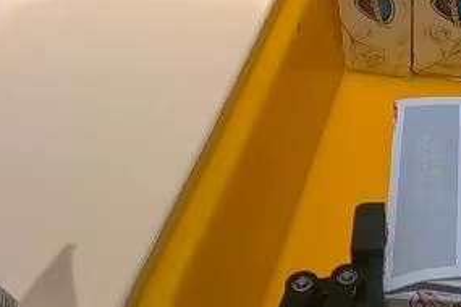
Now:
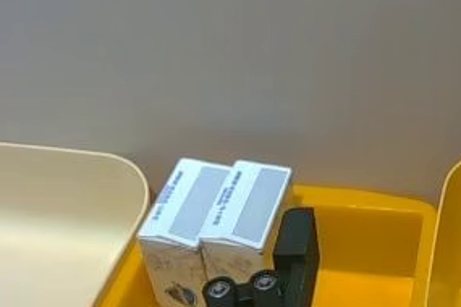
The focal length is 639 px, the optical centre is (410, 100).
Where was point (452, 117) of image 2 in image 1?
out of view
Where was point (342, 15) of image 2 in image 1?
out of view
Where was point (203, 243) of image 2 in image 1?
out of view
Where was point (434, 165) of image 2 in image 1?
out of view
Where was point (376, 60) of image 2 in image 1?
out of view
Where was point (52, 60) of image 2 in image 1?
out of view
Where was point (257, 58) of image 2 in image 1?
out of view
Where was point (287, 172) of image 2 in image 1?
out of view
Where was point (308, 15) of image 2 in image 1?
out of view
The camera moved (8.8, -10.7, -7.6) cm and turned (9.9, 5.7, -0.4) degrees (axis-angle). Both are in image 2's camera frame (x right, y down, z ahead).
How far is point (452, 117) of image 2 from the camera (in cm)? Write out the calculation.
Match in image 1: out of view, so can't triangulate
Depth ≈ 36.5 cm
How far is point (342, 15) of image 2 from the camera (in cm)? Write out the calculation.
Match in image 1: out of view, so can't triangulate
Depth ≈ 33.2 cm
